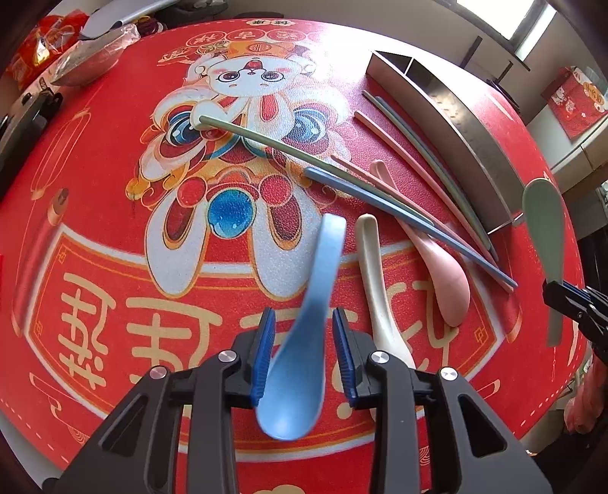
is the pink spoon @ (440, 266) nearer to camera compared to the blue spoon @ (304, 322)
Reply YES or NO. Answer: NO
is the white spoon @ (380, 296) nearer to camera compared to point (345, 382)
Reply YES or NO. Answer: NO
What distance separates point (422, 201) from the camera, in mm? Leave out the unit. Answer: 185
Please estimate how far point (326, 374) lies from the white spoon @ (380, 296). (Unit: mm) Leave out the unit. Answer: 61
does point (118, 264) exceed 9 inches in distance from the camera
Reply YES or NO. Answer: NO
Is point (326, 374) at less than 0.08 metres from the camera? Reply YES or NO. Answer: NO
